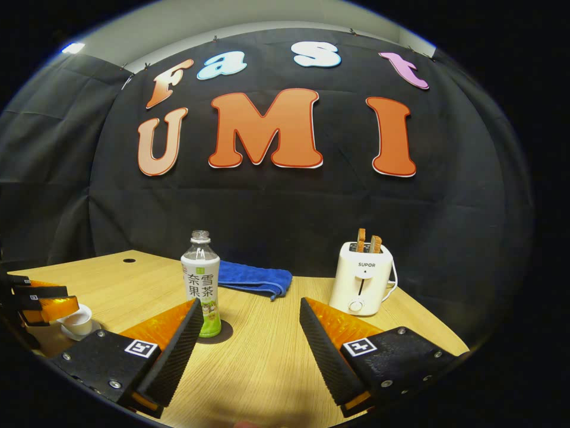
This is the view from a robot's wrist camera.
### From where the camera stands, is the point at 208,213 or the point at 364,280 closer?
the point at 364,280

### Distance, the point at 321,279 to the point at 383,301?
17.9 cm

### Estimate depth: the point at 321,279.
46.0 cm

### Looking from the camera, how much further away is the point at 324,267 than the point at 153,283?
12.9 cm

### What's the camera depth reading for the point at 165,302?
26.4 cm

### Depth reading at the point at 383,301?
34.0 cm

